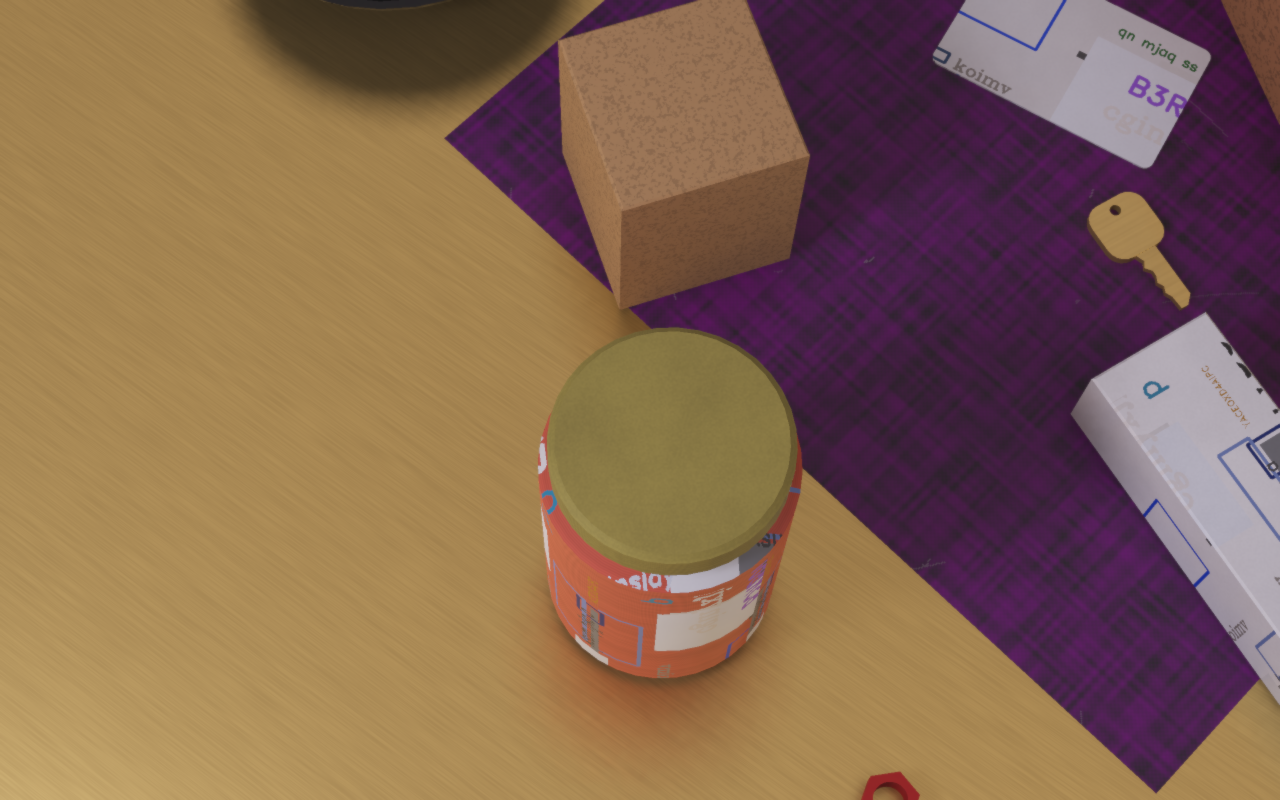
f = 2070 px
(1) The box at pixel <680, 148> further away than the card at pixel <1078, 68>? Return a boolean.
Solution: false
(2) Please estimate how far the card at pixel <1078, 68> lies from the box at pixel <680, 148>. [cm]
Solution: 17.9 cm
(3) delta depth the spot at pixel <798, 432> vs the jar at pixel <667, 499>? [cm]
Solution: 14.1 cm
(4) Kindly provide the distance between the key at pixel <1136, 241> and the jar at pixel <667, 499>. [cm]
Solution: 24.4 cm
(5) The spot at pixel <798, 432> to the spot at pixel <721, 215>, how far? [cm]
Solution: 8.0 cm
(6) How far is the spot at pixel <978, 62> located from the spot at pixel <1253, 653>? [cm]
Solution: 22.8 cm
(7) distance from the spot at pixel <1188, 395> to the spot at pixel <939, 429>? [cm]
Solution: 8.1 cm
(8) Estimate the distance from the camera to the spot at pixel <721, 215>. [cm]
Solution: 65.6 cm
